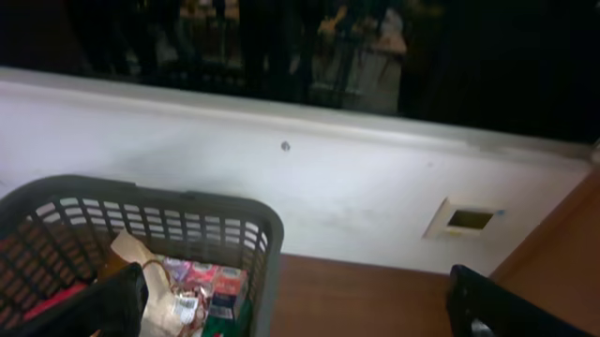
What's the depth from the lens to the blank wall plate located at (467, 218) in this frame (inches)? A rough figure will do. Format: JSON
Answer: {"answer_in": 26}
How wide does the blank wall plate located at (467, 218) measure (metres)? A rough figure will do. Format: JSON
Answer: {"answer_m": 0.14}
